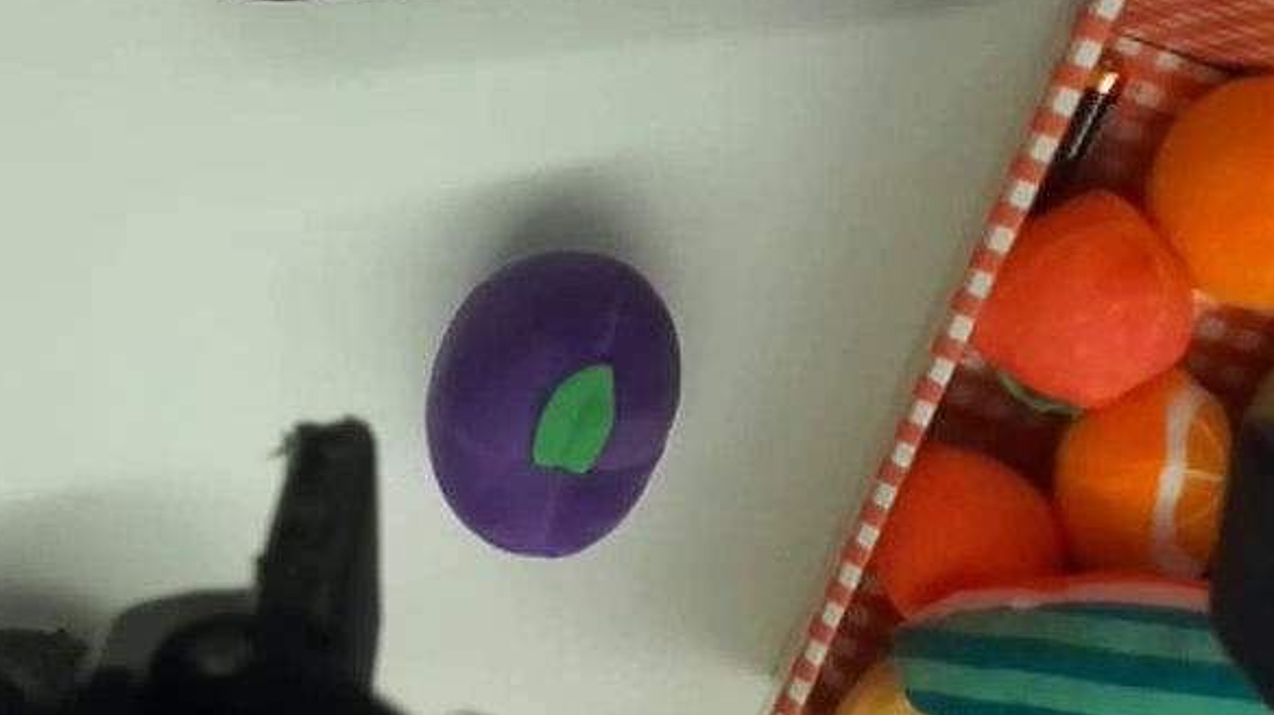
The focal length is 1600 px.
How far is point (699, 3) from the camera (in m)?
0.429
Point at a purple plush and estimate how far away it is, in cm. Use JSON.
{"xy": [557, 356], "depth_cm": 39.7}
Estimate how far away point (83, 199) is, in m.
0.465
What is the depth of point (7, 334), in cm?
48.0
